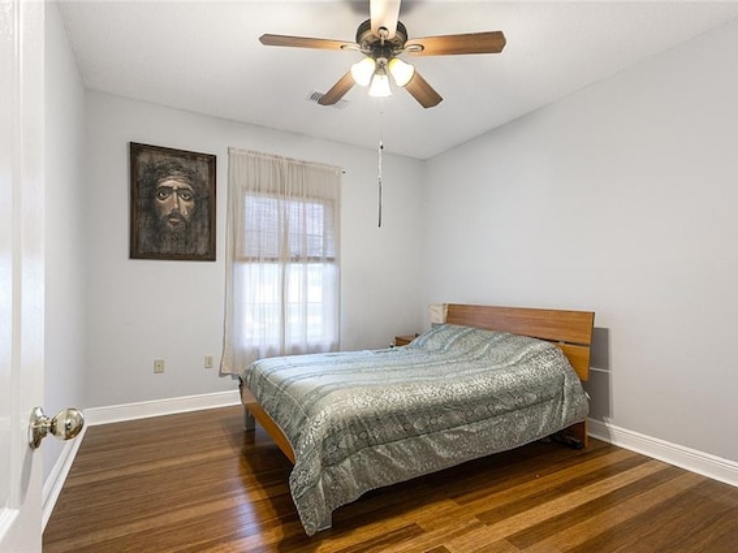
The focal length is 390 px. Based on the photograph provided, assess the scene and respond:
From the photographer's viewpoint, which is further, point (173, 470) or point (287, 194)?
point (287, 194)

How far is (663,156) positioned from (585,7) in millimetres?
1128

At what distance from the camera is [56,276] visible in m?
2.18

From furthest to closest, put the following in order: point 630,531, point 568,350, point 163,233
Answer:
1. point 163,233
2. point 568,350
3. point 630,531

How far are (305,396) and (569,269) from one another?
235 centimetres

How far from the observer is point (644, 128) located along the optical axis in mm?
2667

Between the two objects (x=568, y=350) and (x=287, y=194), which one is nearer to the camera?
(x=568, y=350)

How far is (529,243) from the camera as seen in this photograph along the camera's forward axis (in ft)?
11.4

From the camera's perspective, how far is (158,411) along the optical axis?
3389 mm

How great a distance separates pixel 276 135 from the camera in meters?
3.94

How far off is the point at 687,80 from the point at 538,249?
59.0 inches

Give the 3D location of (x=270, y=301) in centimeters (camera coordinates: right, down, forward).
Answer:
(-98, 24, 385)

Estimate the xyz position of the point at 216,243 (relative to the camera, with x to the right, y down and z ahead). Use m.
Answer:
(-1.43, -0.31, 3.66)

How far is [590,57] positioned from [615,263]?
4.76 ft

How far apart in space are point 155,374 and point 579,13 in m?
4.06

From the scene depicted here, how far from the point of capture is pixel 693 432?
94.2 inches

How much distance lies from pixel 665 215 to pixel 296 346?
10.8 ft

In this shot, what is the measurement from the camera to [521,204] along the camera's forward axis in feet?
11.6

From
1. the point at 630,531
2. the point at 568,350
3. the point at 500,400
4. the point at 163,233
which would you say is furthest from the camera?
the point at 163,233

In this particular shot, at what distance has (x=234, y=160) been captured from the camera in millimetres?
3724

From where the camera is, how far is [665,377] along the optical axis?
253cm

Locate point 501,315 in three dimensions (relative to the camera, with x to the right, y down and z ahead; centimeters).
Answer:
(121, 35, 348)

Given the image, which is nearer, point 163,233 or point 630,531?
point 630,531
